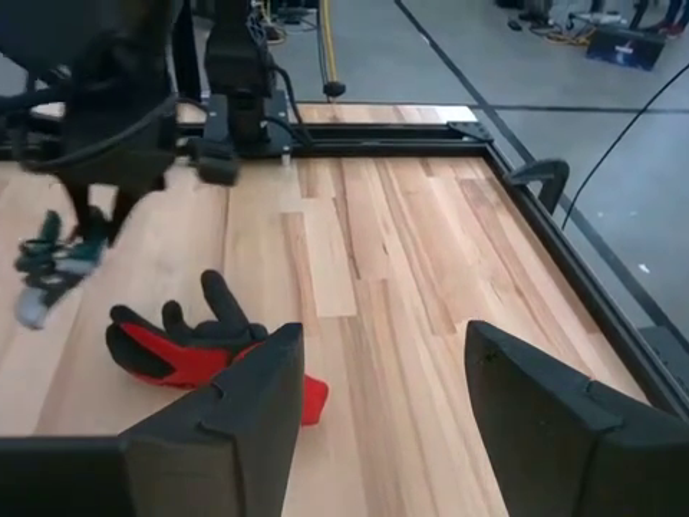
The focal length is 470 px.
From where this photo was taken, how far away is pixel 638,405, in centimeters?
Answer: 6.7 centimeters
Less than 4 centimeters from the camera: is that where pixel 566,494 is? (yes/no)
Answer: No
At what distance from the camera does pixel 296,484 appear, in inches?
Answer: 13.6 inches
